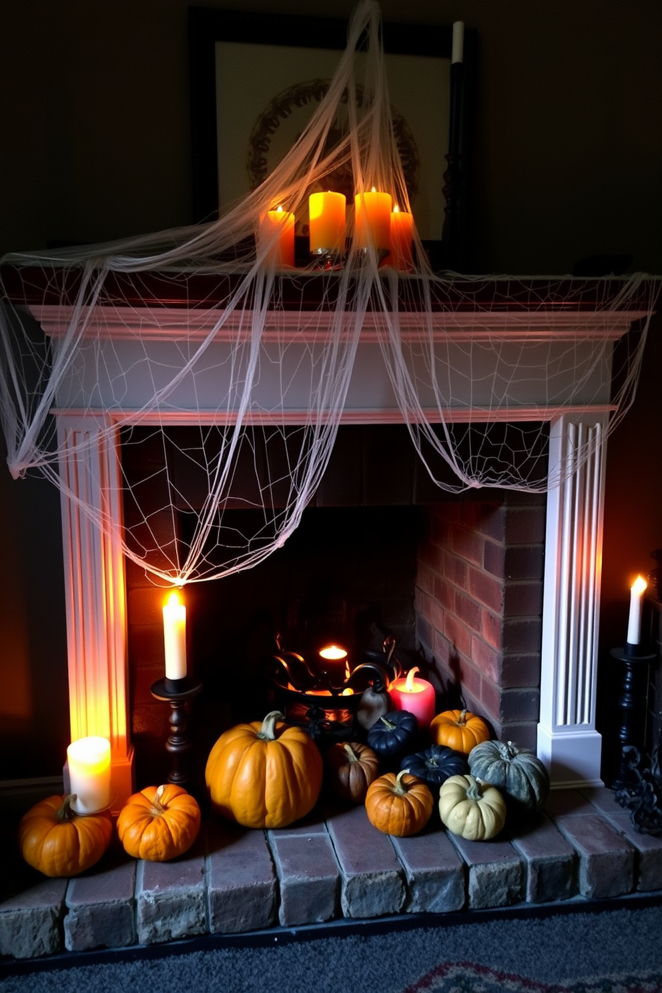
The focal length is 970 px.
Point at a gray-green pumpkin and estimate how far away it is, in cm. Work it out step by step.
Location: (511, 773)
Edges: (474, 747), (546, 797)
Size in pixels = sqrt((546 - 474)^2 + (797 - 747)^2) = 88 px
Physical size ≈ 18.1 cm
Depth = focal length * physical size / size in pixels = 970 * 18.1 / 88 = 199.5 cm
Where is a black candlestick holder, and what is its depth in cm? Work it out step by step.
Location: (177, 725)
Edges: (175, 679), (181, 785)
Size in pixels = sqrt((181 - 175)^2 + (785 - 679)^2) = 106 px
Physical size ≈ 21.3 cm
Depth = focal length * physical size / size in pixels = 970 * 21.3 / 106 = 194.9 cm
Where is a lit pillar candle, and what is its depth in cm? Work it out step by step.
Location: (175, 638)
Edges: (173, 592), (175, 679)
Size in pixels = sqrt((175 - 173)^2 + (679 - 592)^2) = 87 px
Physical size ≈ 17.2 cm
Depth = focal length * physical size / size in pixels = 970 * 17.2 / 87 = 191.8 cm
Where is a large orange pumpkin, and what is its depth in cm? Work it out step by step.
Location: (264, 773)
Edges: (207, 783), (321, 762)
Size in pixels = sqrt((321 - 207)^2 + (783 - 762)^2) = 116 px
Physical size ≈ 23.3 cm
Depth = focal length * physical size / size in pixels = 970 * 23.3 / 116 = 194.8 cm
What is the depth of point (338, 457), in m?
2.004
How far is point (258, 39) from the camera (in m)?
2.031
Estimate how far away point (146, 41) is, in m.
2.008
